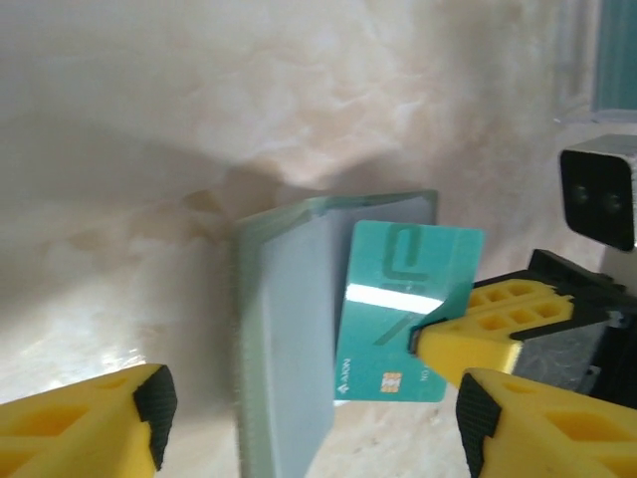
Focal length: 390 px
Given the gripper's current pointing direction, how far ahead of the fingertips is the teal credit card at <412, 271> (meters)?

Something like 0.071 m.

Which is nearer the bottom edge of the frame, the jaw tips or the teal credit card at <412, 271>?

The jaw tips are nearer the bottom of the frame than the teal credit card at <412, 271>.

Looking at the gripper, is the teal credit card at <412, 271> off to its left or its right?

Looks like right.

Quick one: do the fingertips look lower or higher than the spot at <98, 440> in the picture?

In the picture, the fingertips appear higher than the spot at <98, 440>.

